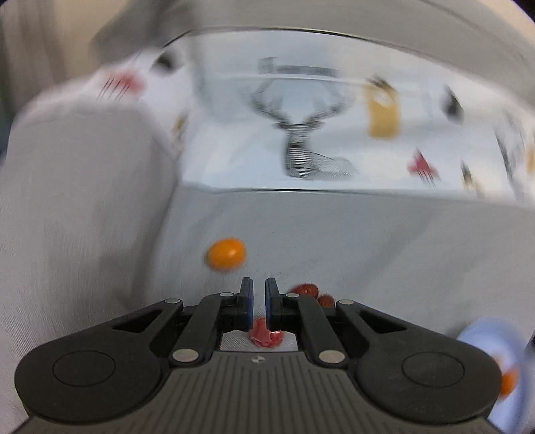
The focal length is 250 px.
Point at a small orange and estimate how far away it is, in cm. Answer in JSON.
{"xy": [226, 254], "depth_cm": 26.9}
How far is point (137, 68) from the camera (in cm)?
30.0
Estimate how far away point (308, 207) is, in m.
0.351
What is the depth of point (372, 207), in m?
0.352
